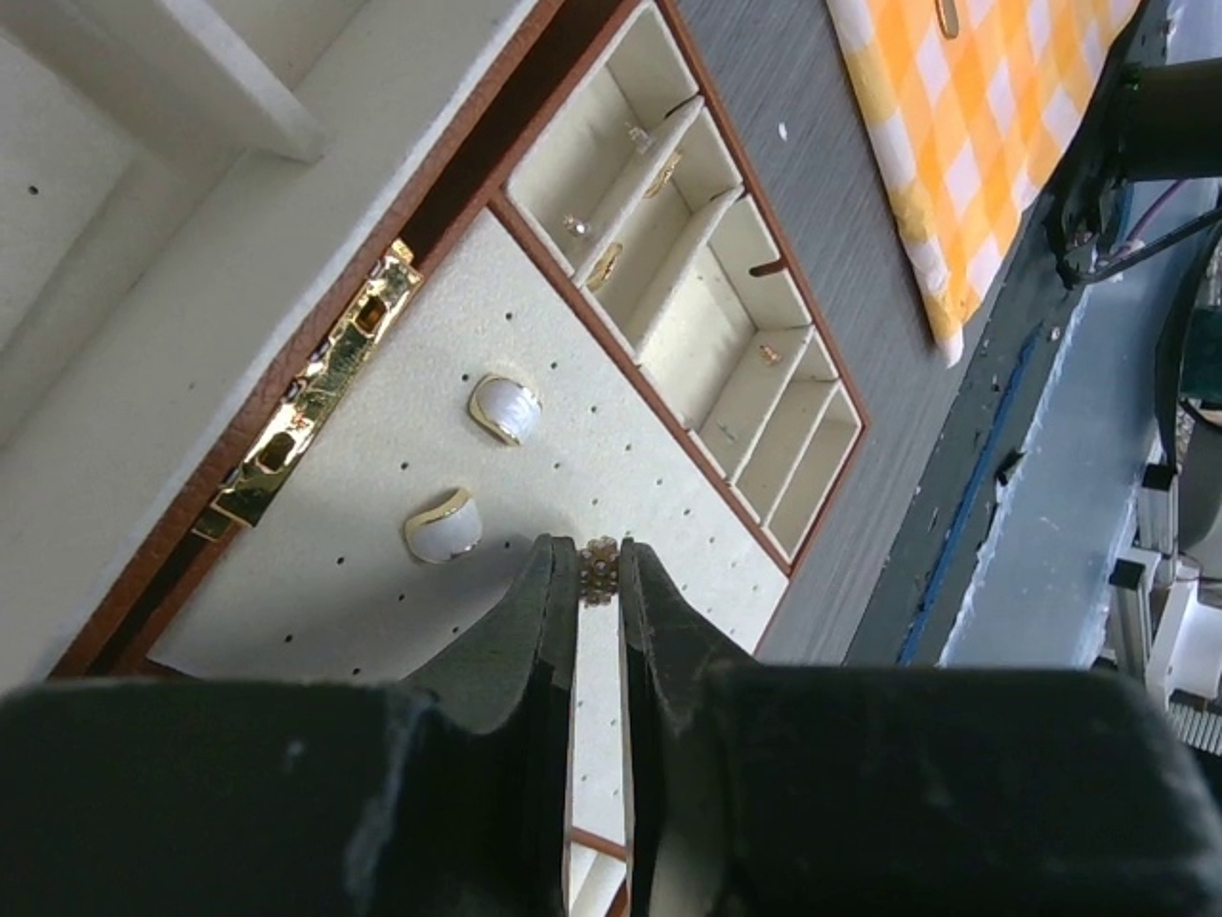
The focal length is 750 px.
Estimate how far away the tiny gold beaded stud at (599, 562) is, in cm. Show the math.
Real size ≈ 1.4 cm
Endpoints: (599, 537), (599, 604)
Apparent size = 604 − 537 = 67 px
Depth = focal length × real size ÷ apparent size = 750 × 1.4 ÷ 67 = 15.7 cm
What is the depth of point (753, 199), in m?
0.181
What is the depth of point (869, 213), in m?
0.269
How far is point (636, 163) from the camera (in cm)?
16.4
